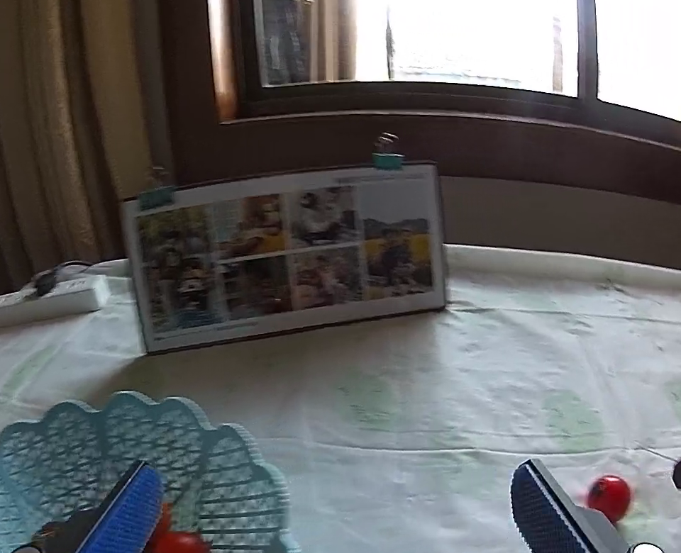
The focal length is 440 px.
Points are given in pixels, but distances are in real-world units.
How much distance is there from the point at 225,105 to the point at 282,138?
0.142 m

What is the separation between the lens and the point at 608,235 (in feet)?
2.367

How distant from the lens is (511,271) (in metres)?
0.479

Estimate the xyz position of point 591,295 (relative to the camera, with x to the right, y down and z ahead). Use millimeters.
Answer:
(282, 12, 434)

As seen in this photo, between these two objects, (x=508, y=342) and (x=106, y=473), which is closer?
(x=106, y=473)

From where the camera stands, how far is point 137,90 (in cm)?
69.0

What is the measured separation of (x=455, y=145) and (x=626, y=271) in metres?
0.378

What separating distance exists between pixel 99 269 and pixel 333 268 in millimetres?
353

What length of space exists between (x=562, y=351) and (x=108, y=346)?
1.393 ft

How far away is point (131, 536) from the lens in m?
0.078

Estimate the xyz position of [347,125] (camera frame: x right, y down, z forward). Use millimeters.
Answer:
(12, -270, 746)

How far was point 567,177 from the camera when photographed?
71.4 centimetres

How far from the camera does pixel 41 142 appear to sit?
24.92 inches

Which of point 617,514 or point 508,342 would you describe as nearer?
point 617,514

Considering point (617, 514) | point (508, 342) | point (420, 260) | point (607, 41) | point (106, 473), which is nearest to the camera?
point (617, 514)

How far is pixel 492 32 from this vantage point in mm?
797

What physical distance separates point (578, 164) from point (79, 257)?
93.5 centimetres

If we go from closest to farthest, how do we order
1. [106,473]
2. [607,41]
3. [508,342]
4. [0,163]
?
[106,473]
[508,342]
[0,163]
[607,41]

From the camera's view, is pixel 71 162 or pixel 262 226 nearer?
pixel 262 226

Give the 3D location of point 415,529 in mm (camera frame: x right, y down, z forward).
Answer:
(41, 132, 200)

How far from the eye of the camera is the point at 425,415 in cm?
28.3

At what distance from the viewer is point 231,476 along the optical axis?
19.4cm

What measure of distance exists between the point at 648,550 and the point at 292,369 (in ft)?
0.993
